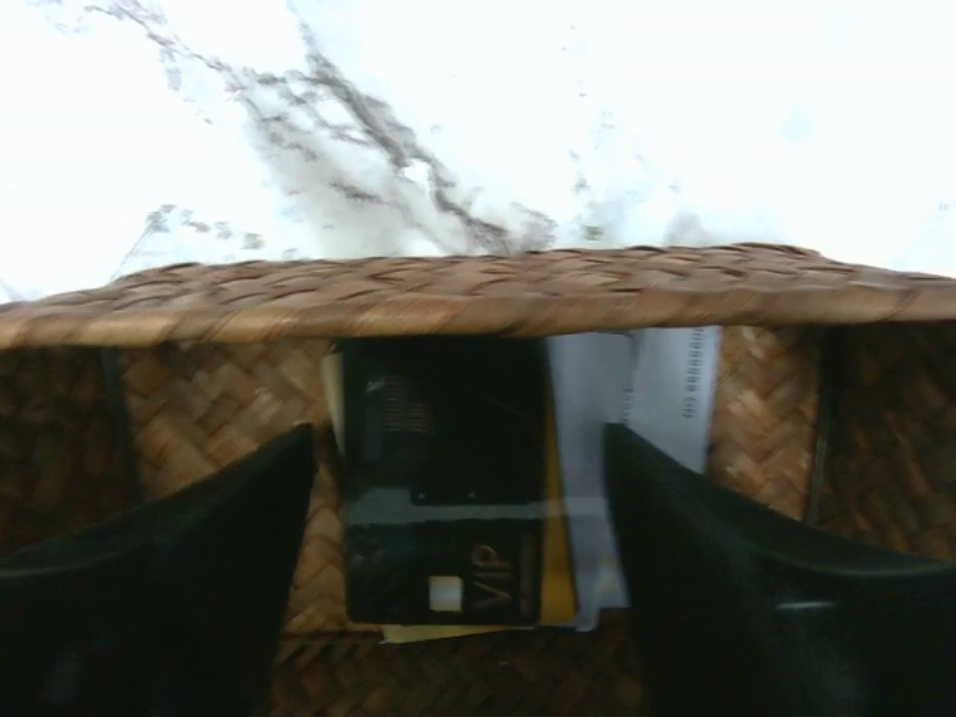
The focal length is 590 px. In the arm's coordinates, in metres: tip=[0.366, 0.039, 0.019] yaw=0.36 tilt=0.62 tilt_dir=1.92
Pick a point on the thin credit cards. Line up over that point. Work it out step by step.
Thin credit cards: pixel (441, 495)
Spot straight below the gripper: (459, 439)
Gap right in the picture ≈ -0.004 m
Gap up in the picture ≈ -0.010 m
Picture right, in the arm's axes = (cos(yaw), sin(yaw)) = (cos(0.36), sin(0.36)) = (0.936, 0.352)
Picture up, in the arm's axes = (-sin(yaw), cos(yaw)) = (-0.352, 0.936)
Move = gap right · picture right + gap up · picture up = -0.004 · (0.936, 0.352) + (-0.010) · (-0.352, 0.936) = (0.000, -0.011) m
Target = tip + move = (0.366, 0.039) + (0.000, -0.011) = (0.366, 0.028) m
Distance to move = √(0.000² + (-0.011)²) = 0.011 m
Lined up already (within 0.02 m)? 0.011 < 0.02, so yes
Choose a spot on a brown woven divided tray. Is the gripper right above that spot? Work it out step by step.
Brown woven divided tray: pixel (450, 292)
Spot straight below the gripper: (459, 439)
Gap right in the picture ≈ 0.002 m
Gap up in the picture ≈ 0.045 m
Picture right, in the arm's axes = (cos(yaw), sin(yaw)) = (cos(0.36), sin(0.36)) = (0.936, 0.352)
Picture up, in the arm's axes = (-sin(yaw), cos(yaw)) = (-0.352, 0.936)
Move = gap right · picture right + gap up · picture up = 0.002 · (0.936, 0.352) + 0.045 · (-0.352, 0.936) = (-0.014, 0.043) m
Target = tip + move = (0.366, 0.039) + (-0.014, 0.043) = (0.352, 0.082) m
Distance to move = √((-0.014)² + 0.043²) = 0.045 m
Lined up (within 0.02 m)? 0.045 ≥ 0.02, so no
